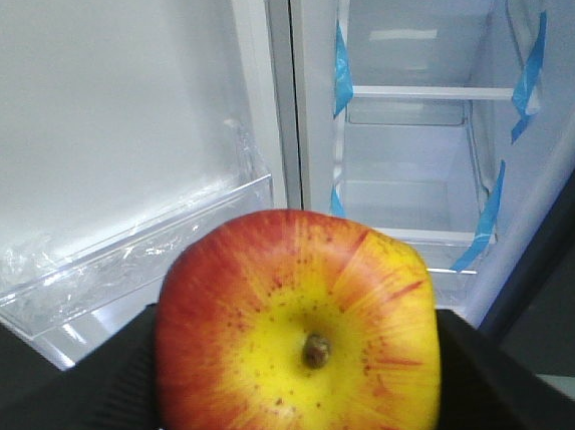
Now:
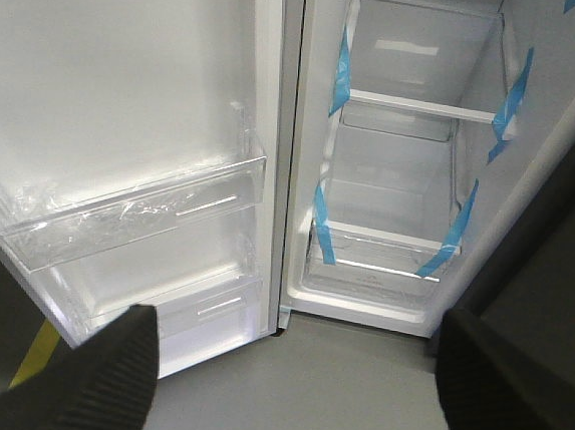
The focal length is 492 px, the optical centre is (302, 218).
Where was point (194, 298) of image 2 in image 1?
hidden
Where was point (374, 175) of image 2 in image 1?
[390, 171]
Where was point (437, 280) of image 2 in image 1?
[474, 272]
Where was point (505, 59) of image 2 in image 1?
[514, 28]
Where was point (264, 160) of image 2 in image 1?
[270, 179]
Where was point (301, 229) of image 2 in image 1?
hidden
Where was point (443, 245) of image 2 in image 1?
[476, 235]
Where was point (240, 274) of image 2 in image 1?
hidden
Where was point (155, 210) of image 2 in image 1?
[158, 251]
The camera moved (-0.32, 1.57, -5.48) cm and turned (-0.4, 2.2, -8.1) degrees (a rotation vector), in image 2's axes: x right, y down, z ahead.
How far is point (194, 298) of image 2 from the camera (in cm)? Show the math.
Match in image 1: hidden, so can't triangulate
Depth by eye ≈ 77.4 cm
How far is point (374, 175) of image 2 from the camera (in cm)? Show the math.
Match in image 1: (390, 171)
Lens distortion: small
With the camera's turn undone = (390, 171) rotated by (0.4, -2.2, 8.1) degrees = (377, 179)
Shift in y = 179 - 175 = 4 px, too small to triangulate
Depth by eye ≈ 128.8 cm
